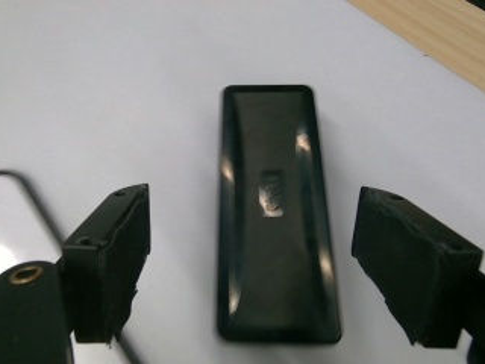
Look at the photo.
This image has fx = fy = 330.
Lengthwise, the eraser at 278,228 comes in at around 11.9 centimetres.
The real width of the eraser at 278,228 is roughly 4.7 centimetres.
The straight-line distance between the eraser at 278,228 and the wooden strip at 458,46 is 19.0 centimetres.
